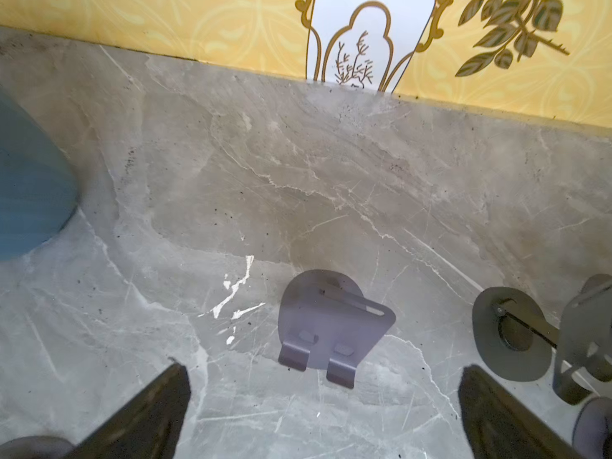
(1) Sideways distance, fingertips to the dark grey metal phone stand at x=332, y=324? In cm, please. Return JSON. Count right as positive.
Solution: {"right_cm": 1}
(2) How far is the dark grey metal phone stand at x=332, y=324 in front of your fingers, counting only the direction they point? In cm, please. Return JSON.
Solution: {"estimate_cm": 7}
